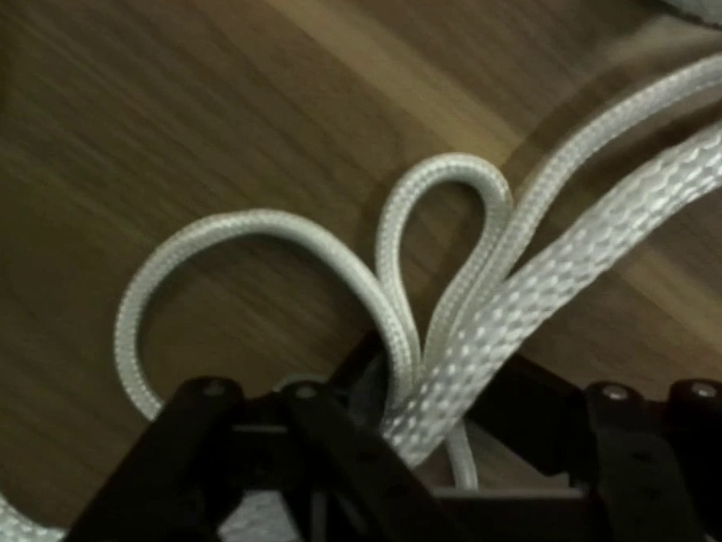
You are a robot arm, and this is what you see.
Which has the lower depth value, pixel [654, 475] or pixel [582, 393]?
pixel [654, 475]
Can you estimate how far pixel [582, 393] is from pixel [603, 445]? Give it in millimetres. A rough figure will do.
26
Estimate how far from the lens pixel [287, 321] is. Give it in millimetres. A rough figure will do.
164
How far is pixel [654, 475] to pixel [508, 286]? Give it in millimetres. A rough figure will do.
59
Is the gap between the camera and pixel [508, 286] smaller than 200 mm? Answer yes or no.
yes
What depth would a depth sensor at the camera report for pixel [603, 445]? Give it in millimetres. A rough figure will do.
101
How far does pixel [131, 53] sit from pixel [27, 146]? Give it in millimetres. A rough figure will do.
36
